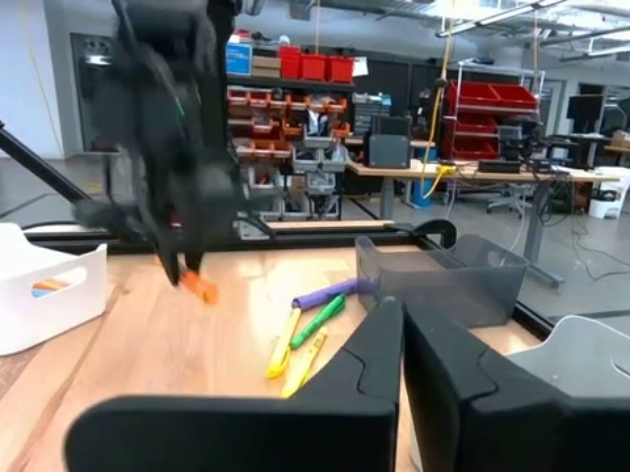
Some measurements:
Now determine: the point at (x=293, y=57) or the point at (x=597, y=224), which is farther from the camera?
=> The point at (x=597, y=224).
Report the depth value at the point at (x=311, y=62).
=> 236 centimeters.
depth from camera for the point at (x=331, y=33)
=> 492 centimeters.
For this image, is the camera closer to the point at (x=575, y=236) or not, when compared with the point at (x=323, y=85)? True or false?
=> False.
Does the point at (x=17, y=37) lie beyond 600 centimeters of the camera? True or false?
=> False.
